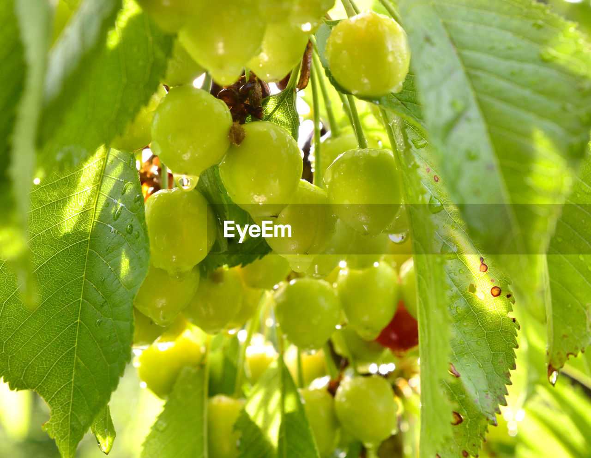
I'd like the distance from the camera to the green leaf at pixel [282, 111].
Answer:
roughly 0.18 m
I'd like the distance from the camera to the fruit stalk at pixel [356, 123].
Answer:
roughly 0.17 m
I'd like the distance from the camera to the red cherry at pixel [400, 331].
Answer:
roughly 0.24 m
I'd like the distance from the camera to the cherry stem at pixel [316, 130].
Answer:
roughly 0.19 m
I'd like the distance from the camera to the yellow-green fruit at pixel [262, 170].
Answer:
roughly 0.15 m
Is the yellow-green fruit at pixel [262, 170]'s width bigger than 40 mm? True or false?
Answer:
false
